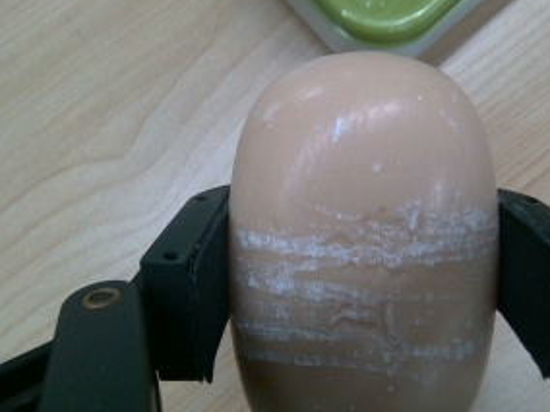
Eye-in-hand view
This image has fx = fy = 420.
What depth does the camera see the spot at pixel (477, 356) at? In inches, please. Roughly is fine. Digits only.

3

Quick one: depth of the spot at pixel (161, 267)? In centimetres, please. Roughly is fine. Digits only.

7

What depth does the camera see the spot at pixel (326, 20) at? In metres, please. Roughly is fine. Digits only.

0.13

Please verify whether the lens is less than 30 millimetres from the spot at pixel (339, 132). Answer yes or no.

No

